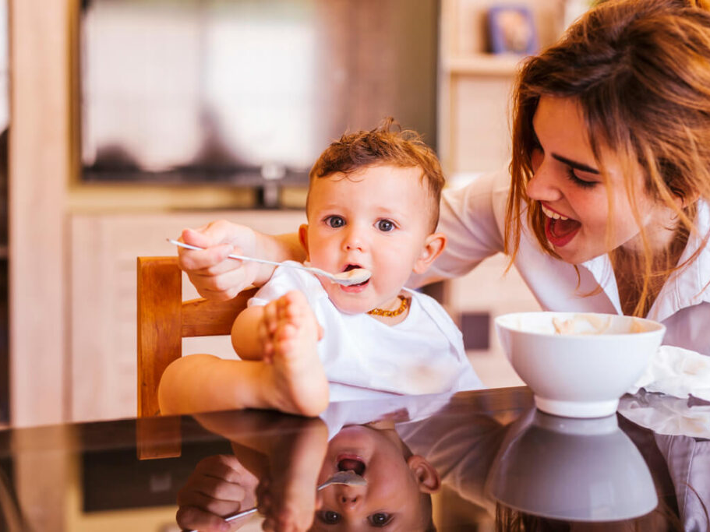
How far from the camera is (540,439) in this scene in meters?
0.66

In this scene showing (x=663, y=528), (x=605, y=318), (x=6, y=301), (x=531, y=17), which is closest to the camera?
(x=663, y=528)

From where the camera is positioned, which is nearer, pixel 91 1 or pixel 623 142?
pixel 623 142

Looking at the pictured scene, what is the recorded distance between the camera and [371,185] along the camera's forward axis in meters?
0.97

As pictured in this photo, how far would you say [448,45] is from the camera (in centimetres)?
305

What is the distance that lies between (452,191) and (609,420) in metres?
0.72

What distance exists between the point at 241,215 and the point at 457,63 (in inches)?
41.1

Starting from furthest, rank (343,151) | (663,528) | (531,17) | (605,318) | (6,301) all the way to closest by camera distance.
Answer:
(531,17), (6,301), (343,151), (605,318), (663,528)

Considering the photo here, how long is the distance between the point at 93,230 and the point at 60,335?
345 millimetres

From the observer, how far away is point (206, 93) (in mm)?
2756

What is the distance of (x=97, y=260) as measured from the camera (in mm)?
2486

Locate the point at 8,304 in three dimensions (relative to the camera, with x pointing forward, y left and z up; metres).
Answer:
(2.48, 1.10, -0.12)

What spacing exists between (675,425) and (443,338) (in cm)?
38

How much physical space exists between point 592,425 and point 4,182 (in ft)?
7.31

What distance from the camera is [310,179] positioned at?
1042 mm

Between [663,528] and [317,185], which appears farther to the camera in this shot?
[317,185]

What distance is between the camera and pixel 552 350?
2.23 feet

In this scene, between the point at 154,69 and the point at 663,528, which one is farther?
the point at 154,69

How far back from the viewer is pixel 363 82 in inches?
114

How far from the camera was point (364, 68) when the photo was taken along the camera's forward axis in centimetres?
289

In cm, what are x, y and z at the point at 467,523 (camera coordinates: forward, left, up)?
(49, -7, -16)

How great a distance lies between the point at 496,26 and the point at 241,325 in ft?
8.27

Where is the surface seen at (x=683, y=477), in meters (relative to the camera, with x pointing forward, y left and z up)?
(0.59, -0.25, -0.16)
